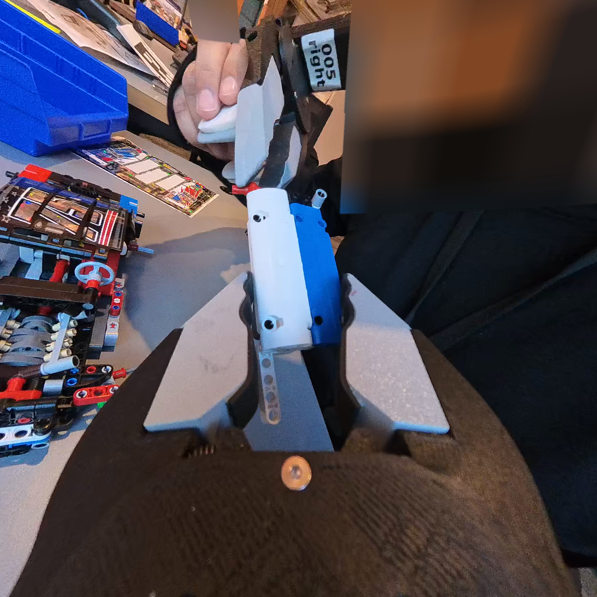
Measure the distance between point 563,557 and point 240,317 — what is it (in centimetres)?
31.5

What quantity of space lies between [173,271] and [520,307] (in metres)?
0.35

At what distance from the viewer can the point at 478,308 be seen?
8.95 inches

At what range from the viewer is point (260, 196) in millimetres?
148

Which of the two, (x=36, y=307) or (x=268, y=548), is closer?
(x=268, y=548)

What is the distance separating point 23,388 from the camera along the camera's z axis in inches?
5.74

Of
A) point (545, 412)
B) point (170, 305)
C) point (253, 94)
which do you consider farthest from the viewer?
point (170, 305)

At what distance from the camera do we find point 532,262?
0.21 meters

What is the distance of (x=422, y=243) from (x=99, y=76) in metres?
0.57

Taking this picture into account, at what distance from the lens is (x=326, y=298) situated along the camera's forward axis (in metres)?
0.14

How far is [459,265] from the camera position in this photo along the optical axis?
24.2cm

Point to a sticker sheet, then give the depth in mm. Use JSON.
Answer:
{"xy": [151, 174], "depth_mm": 451}

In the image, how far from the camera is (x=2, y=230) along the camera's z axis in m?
0.16

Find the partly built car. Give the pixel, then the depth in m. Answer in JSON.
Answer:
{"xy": [58, 290], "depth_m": 0.164}

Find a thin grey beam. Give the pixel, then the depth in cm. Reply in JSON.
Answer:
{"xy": [270, 387], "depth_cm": 12.3}

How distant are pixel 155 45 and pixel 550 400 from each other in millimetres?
1686

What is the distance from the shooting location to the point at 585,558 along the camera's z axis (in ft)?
0.62

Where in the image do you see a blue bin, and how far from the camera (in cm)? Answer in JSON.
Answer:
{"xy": [55, 90], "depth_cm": 41.5}

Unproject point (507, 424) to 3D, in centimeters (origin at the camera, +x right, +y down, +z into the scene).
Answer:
(16.1, 9.7, 19.3)

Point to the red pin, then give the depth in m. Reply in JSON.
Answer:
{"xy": [243, 189], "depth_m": 0.153}

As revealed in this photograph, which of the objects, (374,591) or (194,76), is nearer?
(374,591)

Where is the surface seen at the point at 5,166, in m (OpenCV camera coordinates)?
(-0.330, -0.149, 0.282)
